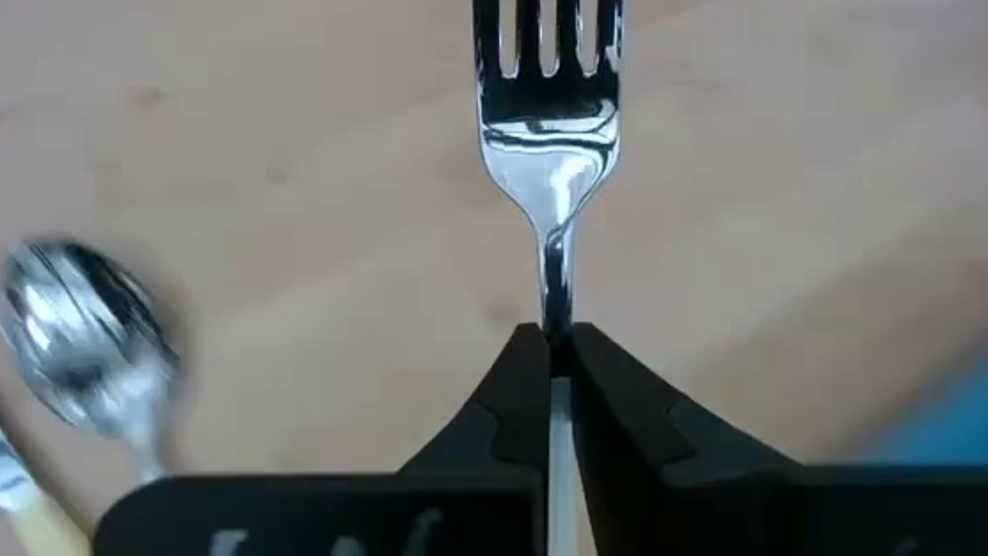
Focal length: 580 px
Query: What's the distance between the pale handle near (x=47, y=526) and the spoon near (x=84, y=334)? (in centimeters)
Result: approximately 5.8 centimeters
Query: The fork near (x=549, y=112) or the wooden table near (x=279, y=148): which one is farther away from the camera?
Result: the wooden table
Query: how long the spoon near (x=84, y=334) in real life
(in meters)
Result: approximately 0.068 meters
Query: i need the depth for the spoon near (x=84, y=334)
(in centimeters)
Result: approximately 16.6 centimeters
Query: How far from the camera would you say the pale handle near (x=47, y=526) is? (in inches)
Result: approximately 6.6 inches
